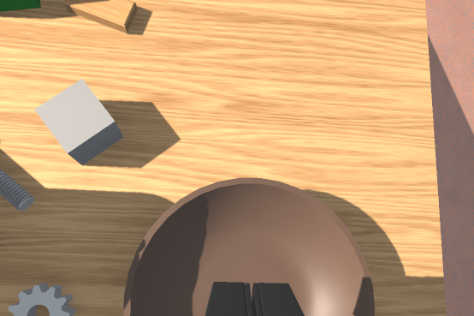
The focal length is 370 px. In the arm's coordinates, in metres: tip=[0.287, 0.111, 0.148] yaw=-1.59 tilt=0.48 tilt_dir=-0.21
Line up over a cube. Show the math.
Cube: pixel (79, 122)
Going straight down, the gripper lands at: (222, 284)
Error right in the image ≈ -0.074 m
Error up in the image ≈ 0.078 m
Image right, in the arm's axes = (cos(yaw), sin(yaw)) = (cos(-1.59), sin(-1.59)) = (-0.019, -1.000)
Image up, in the arm's axes = (-sin(yaw), cos(yaw)) = (1.000, -0.019)
Move = error right * image right + error up * image up = -0.074 * (-0.019, -1.000) + 0.078 * (1.000, -0.019) = (0.079, 0.073) m
Goal = tip + move = (0.287, 0.111) + (0.079, 0.073) = (0.366, 0.184) m
Length of the move = sqrt(0.079^2 + 0.073^2) = 0.108 m
Lined up before the move (within 0.02 m)? 0.108 >= 0.02, so no
